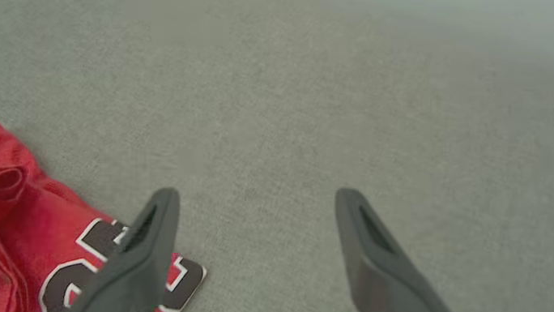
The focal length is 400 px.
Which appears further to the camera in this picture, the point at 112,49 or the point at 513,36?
the point at 513,36

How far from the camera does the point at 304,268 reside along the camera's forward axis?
0.260 m

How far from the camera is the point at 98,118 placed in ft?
1.043

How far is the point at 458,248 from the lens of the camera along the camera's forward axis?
0.900 ft

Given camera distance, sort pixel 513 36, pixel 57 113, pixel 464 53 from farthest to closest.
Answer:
pixel 513 36
pixel 464 53
pixel 57 113

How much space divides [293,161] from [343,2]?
0.216m

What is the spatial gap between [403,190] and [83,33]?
32.3cm

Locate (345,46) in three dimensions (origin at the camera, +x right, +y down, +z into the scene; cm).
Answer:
(6.4, -10.3, 38.5)

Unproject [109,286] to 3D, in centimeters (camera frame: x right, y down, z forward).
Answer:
(-3.2, 2.5, 7.4)

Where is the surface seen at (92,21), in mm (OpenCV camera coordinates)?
(-181, -133, 385)

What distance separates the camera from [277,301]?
24.8 centimetres

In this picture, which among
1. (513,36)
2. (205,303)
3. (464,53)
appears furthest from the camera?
(513,36)

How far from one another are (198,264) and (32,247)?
0.104 meters

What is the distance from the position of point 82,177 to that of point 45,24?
0.191 meters

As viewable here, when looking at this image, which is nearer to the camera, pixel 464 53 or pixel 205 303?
pixel 205 303

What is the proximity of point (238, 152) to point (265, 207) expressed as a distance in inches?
2.01

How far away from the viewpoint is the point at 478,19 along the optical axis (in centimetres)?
55.8

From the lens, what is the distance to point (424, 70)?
372 millimetres

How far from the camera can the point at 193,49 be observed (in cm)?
36.9

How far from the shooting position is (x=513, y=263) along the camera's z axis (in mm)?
271

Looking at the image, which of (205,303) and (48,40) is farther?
(48,40)

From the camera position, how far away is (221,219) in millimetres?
275

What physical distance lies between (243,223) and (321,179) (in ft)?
0.222
